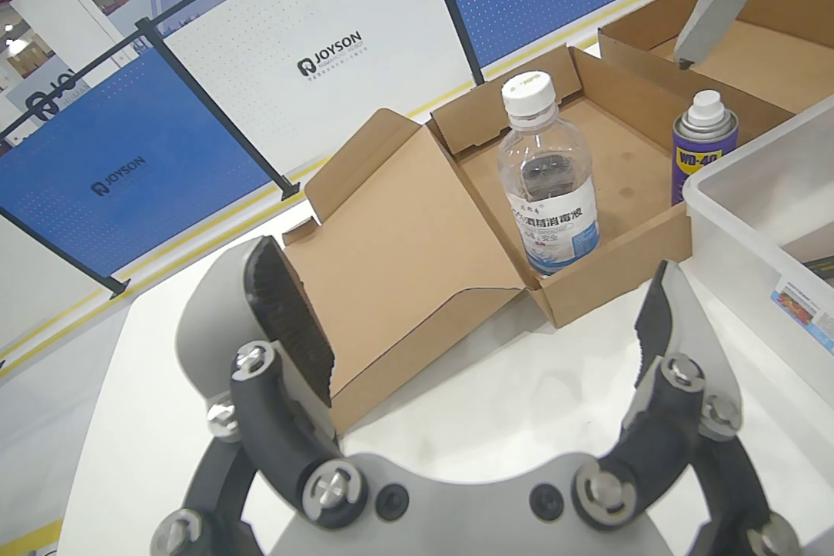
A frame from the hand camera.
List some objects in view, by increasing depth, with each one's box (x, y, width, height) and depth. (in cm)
clear plastic bottle: [498, 72, 102, 203], 23.7 cm
WD-40 spray can: [672, 90, 66, 115], 25.9 cm
open cardboard box: [285, 47, 406, 384], 36.3 cm

